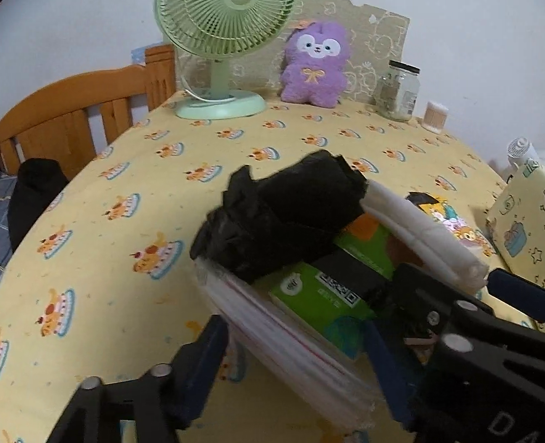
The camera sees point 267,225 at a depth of 11.9 cm.
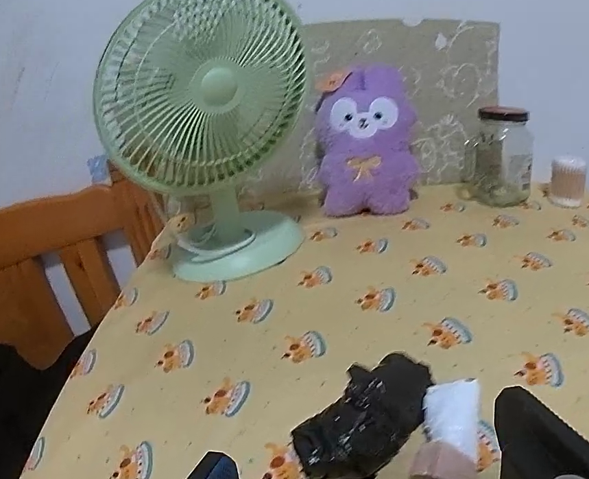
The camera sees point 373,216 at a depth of 57.3 cm.
